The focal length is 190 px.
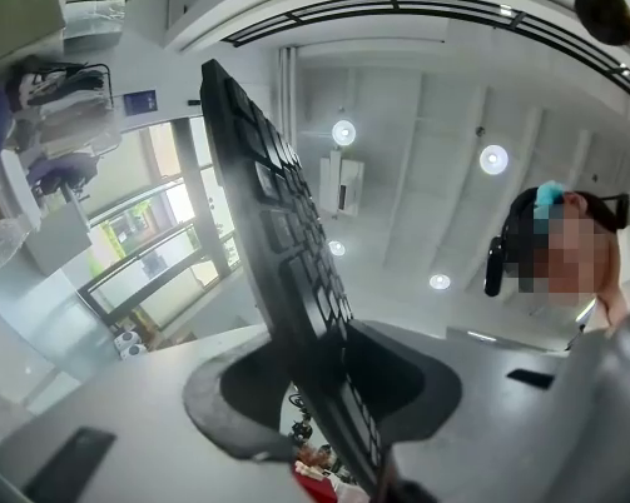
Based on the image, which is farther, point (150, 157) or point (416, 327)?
point (416, 327)

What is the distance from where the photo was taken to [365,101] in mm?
2722

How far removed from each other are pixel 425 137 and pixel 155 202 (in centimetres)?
480.7

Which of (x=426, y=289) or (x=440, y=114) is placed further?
(x=426, y=289)

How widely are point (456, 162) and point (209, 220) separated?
485.4 centimetres

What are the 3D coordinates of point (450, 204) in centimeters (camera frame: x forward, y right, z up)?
(322.9, 271.4, 88.2)

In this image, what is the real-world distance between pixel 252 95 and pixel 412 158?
3.13 metres

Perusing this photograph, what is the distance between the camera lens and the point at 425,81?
2.20 m

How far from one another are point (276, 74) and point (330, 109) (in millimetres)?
1208

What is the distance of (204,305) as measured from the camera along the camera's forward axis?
3228 mm

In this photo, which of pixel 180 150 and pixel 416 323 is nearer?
pixel 180 150

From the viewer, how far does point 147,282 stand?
2613 millimetres

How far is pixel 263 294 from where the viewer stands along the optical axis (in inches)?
2.61

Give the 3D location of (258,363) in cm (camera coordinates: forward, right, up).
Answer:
(6.9, -2.2, -4.5)

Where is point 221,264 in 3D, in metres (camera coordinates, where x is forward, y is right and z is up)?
(3.648, -1.899, -0.296)

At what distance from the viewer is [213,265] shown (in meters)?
3.55

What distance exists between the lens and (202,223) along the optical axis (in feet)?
10.70

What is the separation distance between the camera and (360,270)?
4678mm

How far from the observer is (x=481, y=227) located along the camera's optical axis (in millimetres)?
3162

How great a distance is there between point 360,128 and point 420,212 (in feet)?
6.84

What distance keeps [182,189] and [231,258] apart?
166.8 centimetres

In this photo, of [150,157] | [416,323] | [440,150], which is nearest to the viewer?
[150,157]

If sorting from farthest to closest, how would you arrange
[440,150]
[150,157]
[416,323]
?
[416,323], [440,150], [150,157]
